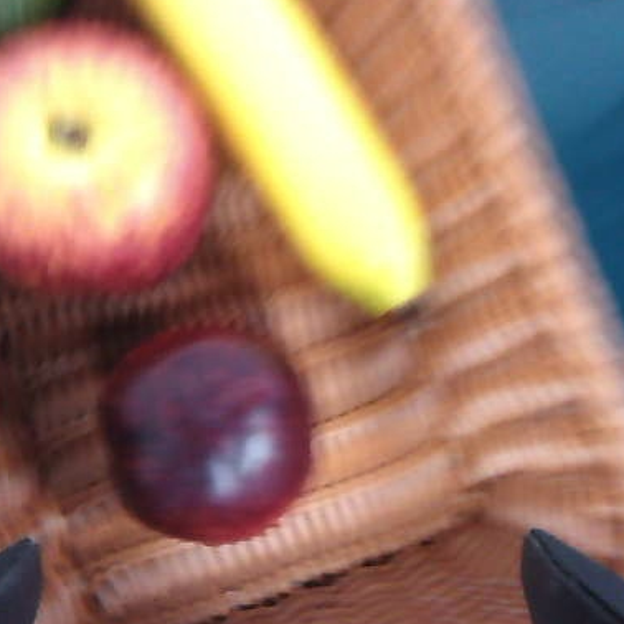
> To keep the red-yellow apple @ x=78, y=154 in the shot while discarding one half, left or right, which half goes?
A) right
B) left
A)
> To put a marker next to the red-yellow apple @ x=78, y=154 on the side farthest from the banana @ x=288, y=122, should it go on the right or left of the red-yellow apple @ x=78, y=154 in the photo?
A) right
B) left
B)
